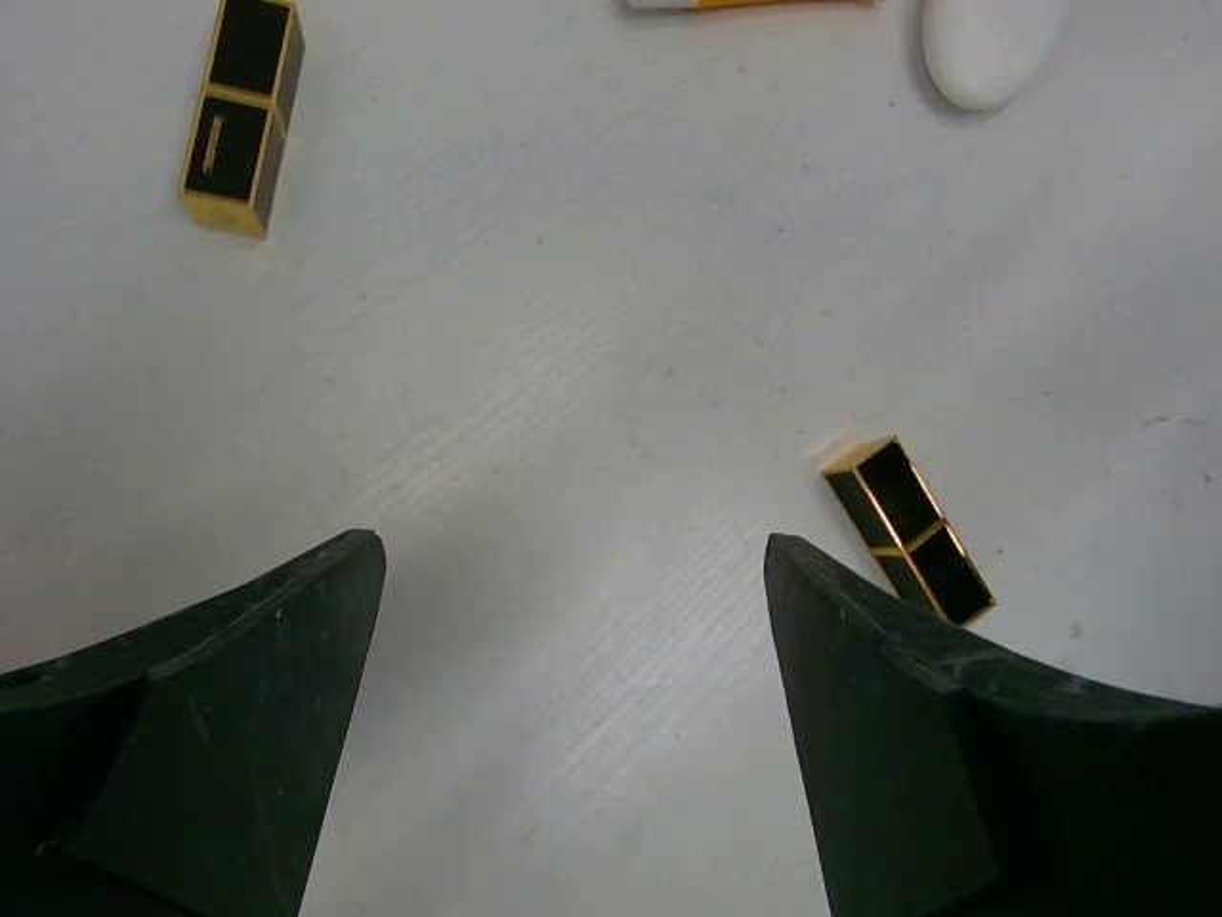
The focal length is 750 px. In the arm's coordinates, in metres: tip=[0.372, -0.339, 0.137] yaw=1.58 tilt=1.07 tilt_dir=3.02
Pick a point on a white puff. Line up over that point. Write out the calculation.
White puff: pixel (990, 42)
Where the gripper would land: (507, 567)
Gap right in the picture ≈ 0.193 m
Gap up in the picture ≈ 0.217 m
Picture right, in the arm's axes = (cos(yaw), sin(yaw)) = (cos(1.58), sin(1.58)) = (-0.009, 1.000)
Picture up, in the arm's axes = (-sin(yaw), cos(yaw)) = (-1.000, -0.009)
Move = gap right · picture right + gap up · picture up = 0.193 · (-0.009, 1.000) + 0.217 · (-1.000, -0.009) = (-0.219, 0.191) m
Goal = tip + move = (0.372, -0.339) + (-0.219, 0.191) = (0.153, -0.148) m
Distance to move = √((-0.219)² + 0.191²) = 0.291 m
Lined up already (within 0.02 m)? 0.291 ≥ 0.02, so no
